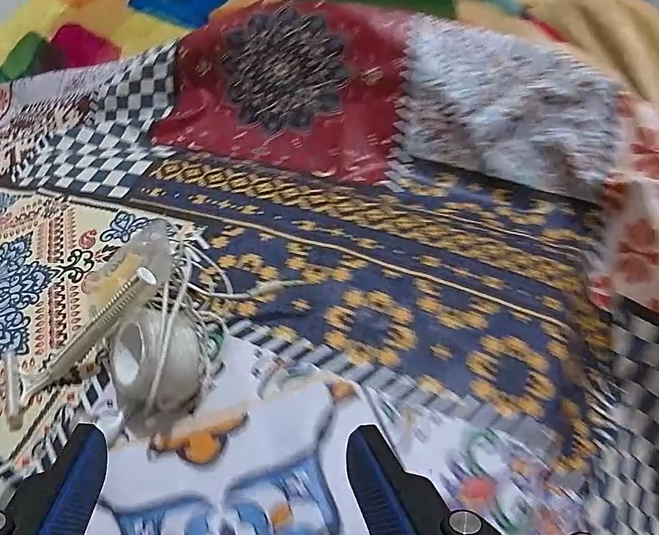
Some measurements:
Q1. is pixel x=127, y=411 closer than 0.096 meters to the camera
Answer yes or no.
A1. No

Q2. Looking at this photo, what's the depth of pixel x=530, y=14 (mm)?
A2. 374 millimeters

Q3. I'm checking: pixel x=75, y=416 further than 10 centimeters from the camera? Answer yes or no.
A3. Yes

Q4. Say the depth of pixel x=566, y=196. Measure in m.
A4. 0.289 meters

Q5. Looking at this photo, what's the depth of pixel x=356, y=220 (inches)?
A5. 10.2 inches

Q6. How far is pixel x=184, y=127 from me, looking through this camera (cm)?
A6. 36.3 centimeters

